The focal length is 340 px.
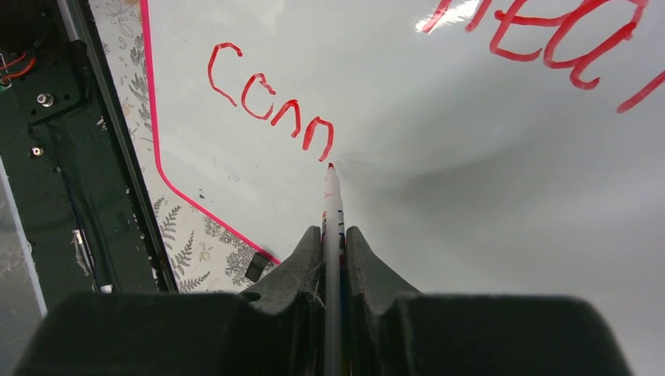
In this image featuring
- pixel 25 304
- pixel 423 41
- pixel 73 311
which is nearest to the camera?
pixel 73 311

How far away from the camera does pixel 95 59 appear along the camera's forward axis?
36.0cm

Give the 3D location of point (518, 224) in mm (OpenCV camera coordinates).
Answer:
(93, 17, 171)

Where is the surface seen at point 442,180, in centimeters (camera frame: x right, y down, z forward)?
(5.6, -0.6, 17.9)

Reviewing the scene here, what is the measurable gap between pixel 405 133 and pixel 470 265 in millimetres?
89

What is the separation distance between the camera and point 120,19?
35.8cm

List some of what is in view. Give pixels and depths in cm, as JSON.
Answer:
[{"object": "red marker", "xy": [332, 196], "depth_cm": 15.9}]

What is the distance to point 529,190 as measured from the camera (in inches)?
6.29

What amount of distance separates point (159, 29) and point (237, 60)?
0.065m

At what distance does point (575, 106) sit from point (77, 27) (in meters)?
0.465

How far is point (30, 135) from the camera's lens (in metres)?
0.355

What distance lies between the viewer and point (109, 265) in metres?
0.339

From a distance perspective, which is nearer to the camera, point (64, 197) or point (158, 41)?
point (158, 41)

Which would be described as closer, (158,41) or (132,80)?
(158,41)

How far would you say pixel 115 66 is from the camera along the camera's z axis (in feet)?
1.164

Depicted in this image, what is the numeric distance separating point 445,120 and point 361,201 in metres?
0.075

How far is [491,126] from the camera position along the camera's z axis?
0.153 metres

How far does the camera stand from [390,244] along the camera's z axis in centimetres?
22.3
